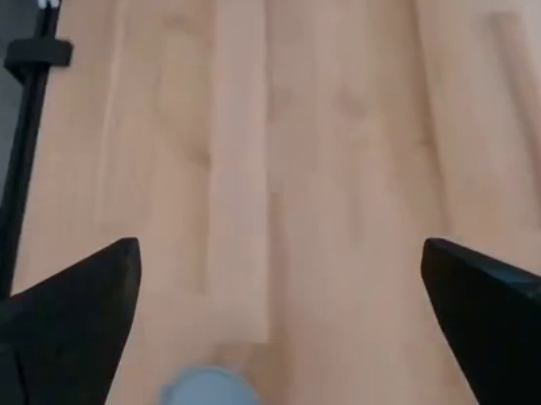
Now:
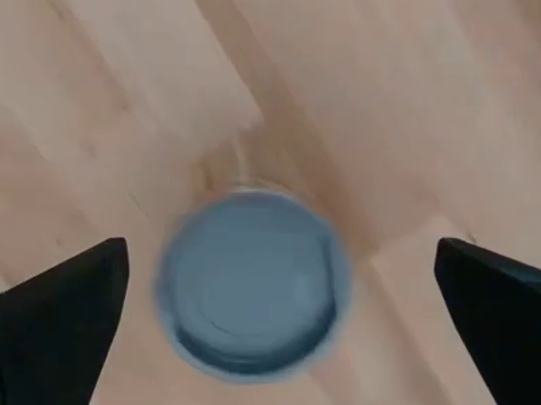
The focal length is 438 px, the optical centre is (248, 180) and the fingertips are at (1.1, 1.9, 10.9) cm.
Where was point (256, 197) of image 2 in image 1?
[235, 378]
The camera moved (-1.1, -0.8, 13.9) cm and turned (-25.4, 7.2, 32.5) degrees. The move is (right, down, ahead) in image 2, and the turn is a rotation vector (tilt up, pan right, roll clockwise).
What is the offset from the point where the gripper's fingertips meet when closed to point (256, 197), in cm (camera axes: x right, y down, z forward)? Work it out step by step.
Match in image 1: (235, 378)
Lens distortion: small, but the point shifts too little to triangulate reliably
Depth by eye ~ 14.0 cm
Right of the camera = (x - centre x) * depth / focal length = (256 - 248) * 14.0 / 438 = 0.3 cm
Down from the camera = (y - centre y) * depth / focal length = (197 - 180) * 14.0 / 438 = 0.5 cm
Offset = (right, down, depth) - fingertips = (0.3, 0.5, 14.0) - (1.1, 1.9, 10.9) = (-0.8, -1.4, 3.1) cm
Is that point where the fingertips would close? no
